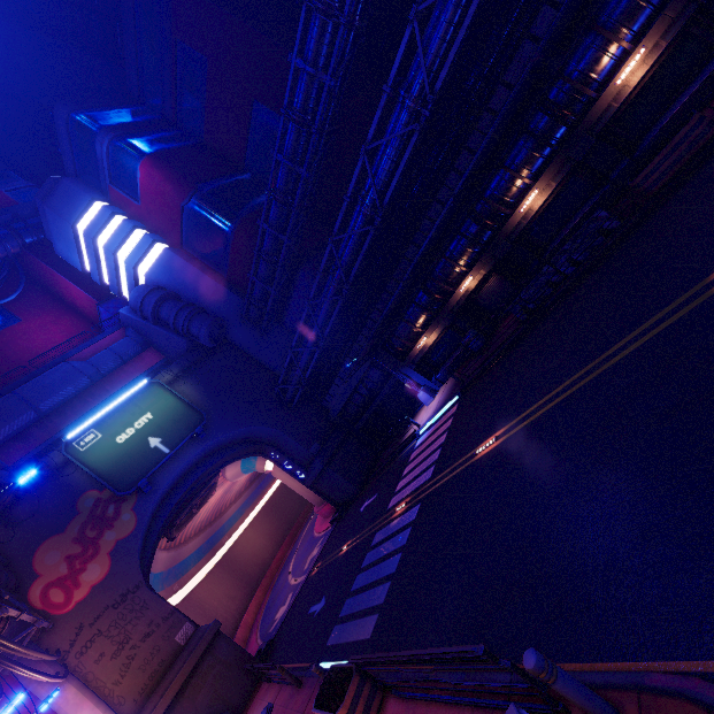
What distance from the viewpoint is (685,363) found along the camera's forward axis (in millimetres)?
6551

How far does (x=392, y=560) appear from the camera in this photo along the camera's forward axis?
13725mm

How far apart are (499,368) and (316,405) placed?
2034cm

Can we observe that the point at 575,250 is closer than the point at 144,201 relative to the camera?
Yes

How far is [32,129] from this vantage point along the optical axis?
191 ft

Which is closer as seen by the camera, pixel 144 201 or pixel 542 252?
pixel 542 252

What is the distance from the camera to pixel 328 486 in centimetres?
3160

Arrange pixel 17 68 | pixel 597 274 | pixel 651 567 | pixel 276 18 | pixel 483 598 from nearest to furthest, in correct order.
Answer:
pixel 651 567 → pixel 483 598 → pixel 597 274 → pixel 276 18 → pixel 17 68

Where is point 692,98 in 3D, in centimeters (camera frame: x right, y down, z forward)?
(1163, -896, 1286)

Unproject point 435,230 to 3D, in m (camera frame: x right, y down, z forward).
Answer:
(3.31, -5.36, 15.65)

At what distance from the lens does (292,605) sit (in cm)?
2643

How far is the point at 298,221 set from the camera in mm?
26295

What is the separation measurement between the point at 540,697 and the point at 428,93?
17.9 m

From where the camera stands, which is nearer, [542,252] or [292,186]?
[542,252]

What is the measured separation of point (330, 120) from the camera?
21620 mm

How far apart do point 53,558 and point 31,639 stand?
13.2ft

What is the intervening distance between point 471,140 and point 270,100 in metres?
22.9

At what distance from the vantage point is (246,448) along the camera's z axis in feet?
107

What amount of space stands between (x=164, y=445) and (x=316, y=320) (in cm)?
1405

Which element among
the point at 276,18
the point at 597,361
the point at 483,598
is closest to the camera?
the point at 483,598

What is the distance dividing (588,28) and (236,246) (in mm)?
26537

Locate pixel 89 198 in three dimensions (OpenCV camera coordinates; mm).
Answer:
(-25974, -15374, 35470)

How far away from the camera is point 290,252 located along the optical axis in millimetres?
28238
